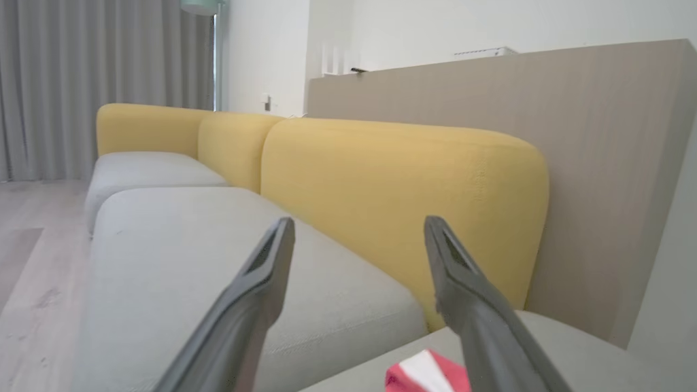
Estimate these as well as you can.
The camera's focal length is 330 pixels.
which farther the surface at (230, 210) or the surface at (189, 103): surface at (189, 103)
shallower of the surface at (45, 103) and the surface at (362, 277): surface at (362, 277)
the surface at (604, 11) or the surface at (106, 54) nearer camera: surface at (604, 11)
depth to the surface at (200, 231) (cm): 81.4
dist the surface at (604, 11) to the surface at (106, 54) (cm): 334.7
